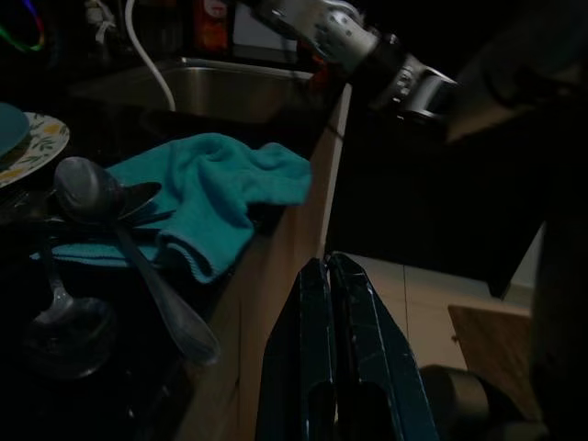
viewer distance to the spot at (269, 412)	2.5 inches
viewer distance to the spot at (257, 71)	36.6 inches
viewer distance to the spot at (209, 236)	9.5 inches
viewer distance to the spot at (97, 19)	28.0 inches
